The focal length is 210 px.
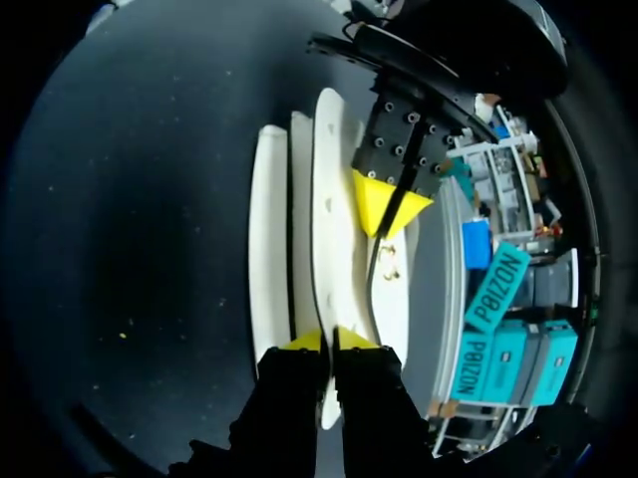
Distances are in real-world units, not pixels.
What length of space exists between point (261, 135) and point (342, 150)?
0.062 metres

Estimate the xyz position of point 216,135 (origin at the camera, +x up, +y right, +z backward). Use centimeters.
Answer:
(7.4, -7.4, -11.1)

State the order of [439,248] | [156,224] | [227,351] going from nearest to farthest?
1. [156,224]
2. [227,351]
3. [439,248]

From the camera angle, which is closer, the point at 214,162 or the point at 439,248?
the point at 214,162

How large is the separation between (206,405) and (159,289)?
79 millimetres

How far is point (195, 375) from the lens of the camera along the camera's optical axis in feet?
0.294

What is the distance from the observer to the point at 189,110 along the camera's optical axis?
95 millimetres

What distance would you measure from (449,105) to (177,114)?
167 mm

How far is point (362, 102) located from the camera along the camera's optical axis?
0.806 feet

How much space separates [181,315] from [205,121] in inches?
4.77

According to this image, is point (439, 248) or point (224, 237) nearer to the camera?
point (224, 237)

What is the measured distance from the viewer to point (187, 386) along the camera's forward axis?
0.084 meters

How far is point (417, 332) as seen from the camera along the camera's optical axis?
30.9 centimetres

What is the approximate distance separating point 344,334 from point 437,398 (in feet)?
3.351

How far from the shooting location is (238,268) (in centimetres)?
12.1

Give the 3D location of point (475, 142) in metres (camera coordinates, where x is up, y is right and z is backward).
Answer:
(1.418, 1.953, -2.097)

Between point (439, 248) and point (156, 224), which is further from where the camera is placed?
point (439, 248)

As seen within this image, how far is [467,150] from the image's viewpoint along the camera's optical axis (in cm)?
215.8

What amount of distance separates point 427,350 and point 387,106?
40.7cm

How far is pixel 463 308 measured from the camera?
71.1 cm

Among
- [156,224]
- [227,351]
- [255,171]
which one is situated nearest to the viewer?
[156,224]

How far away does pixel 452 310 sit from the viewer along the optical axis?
732mm

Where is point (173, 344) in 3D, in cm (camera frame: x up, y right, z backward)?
(-5.3, -8.6, -8.5)
